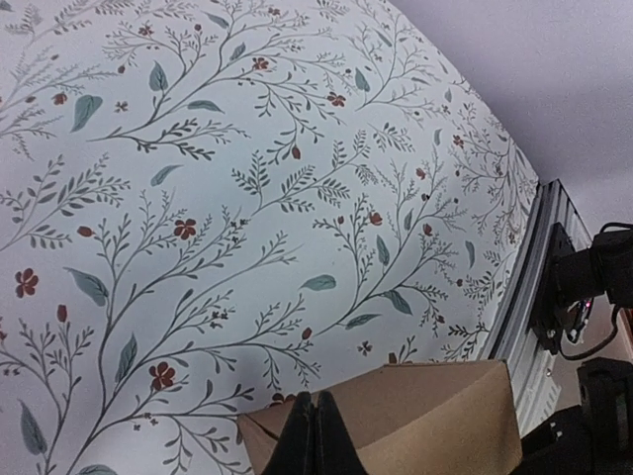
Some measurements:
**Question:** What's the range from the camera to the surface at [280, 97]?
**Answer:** roughly 26.2 cm

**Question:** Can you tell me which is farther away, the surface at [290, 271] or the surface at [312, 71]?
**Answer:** the surface at [312, 71]

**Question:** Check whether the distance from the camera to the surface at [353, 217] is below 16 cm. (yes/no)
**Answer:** no

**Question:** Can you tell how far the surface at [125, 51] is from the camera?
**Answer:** roughly 21.3 cm

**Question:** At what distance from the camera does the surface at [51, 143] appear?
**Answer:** roughly 17.0 cm

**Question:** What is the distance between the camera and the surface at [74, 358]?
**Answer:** roughly 14.3 cm

